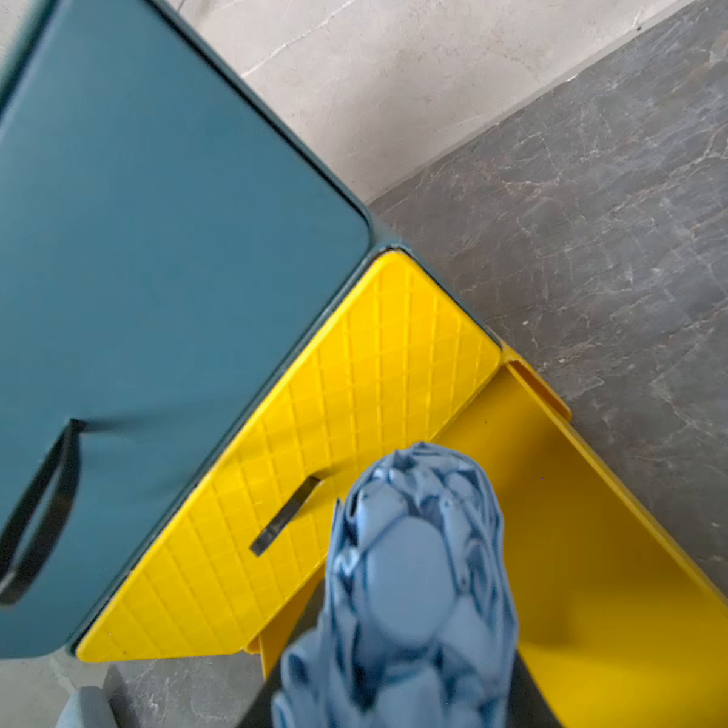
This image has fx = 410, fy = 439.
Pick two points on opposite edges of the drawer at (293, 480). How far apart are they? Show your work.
Physical size: about 18.3 cm
Edge pixels: (141, 658), (450, 298)
Size in pixels = sqrt((450 - 141)^2 + (658 - 298)^2) = 474 px
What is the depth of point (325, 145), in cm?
45.3
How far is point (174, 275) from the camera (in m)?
0.095
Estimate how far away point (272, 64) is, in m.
0.387
